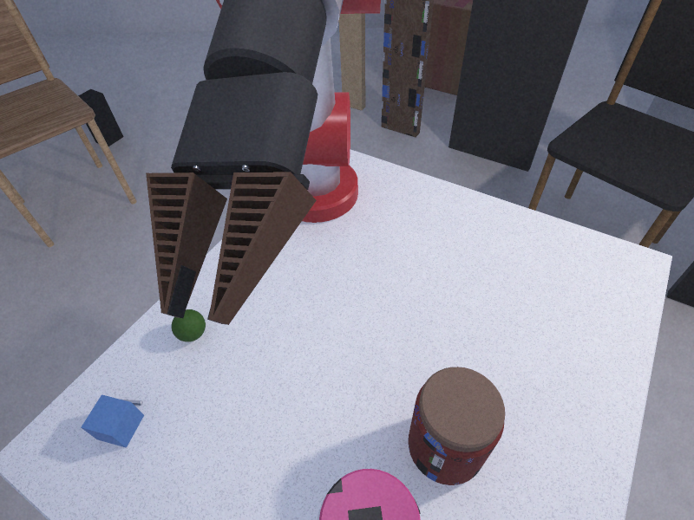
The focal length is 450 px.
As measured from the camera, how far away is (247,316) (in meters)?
0.624

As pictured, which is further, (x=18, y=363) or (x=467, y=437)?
(x=18, y=363)

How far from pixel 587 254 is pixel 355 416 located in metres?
0.430

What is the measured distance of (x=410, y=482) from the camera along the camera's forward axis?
1.573ft

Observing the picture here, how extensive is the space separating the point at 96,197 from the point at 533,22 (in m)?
2.014

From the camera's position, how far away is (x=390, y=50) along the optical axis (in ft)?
6.785

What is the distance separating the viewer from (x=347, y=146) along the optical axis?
25.56 inches

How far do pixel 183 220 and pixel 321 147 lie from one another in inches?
16.55

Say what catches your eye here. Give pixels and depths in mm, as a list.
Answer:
- jar (455, 425): 401 mm
- block (113, 420): 494 mm
- ball (188, 326): 572 mm

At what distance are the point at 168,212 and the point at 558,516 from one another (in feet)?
1.545

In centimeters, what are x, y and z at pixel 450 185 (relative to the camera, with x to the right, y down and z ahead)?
(18.3, -13.3, 79.1)

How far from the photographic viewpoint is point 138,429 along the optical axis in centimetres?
52.6

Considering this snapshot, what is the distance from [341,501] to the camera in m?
0.371

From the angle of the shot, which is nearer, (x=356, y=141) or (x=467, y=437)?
(x=467, y=437)

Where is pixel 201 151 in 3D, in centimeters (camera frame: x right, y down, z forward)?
(-8.4, -6.3, 26.0)

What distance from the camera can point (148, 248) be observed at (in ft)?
6.166

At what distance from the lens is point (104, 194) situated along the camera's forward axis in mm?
2115

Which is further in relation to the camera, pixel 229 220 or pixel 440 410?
pixel 440 410
